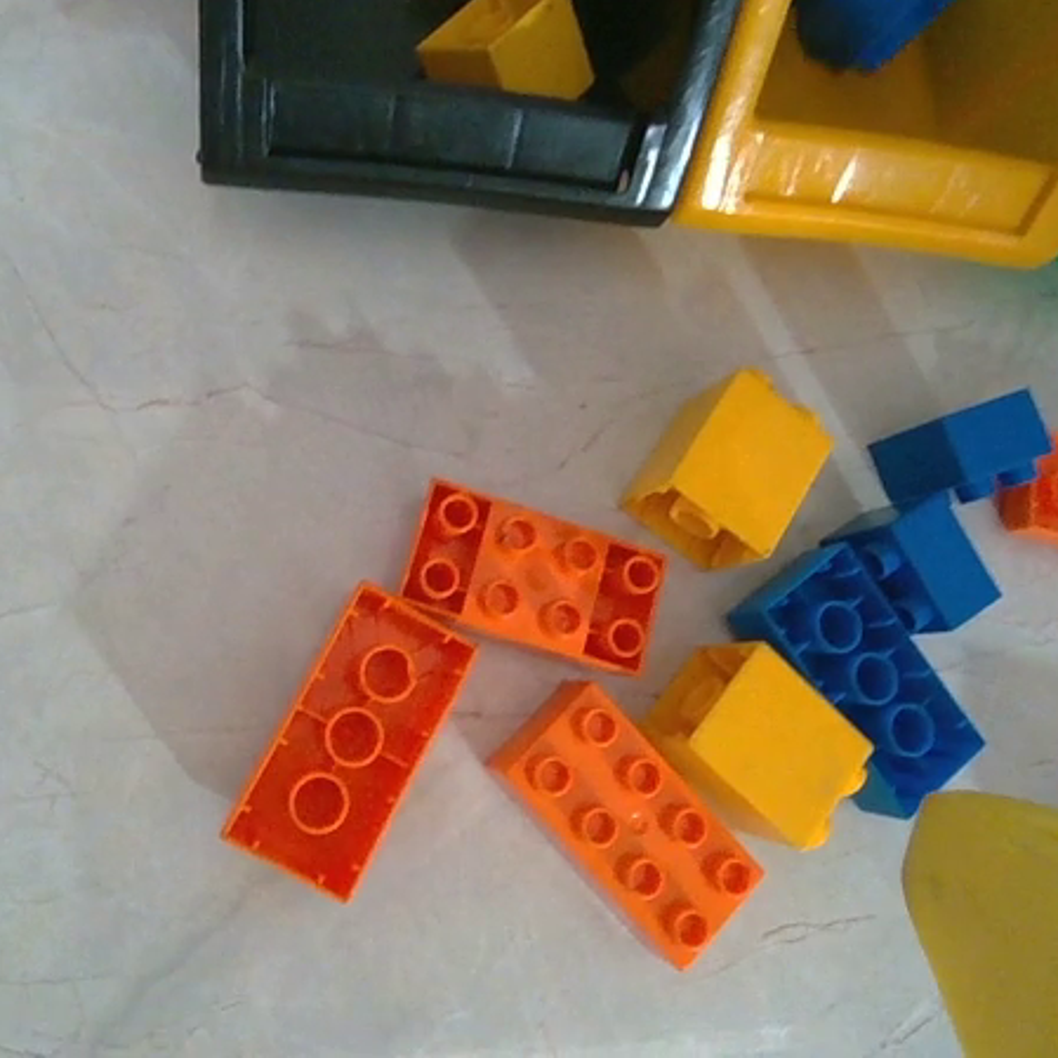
If you traced a finger across the picture starting from its right side, would it hit the blue brick at column 821, row 611 after the orange plastic brick at column 314, row 811?
=> no
Suppose the orange plastic brick at column 314, row 811 got nudged directly away from the blue brick at column 821, row 611. Would it move to the left or right in the image?
=> left
Plotting raw top-origin pixel (x, y) centers on a standard y-up chart, which point sits nearer the chart's bottom, the blue brick at column 821, row 611 or the orange plastic brick at column 314, row 811?
=> the blue brick
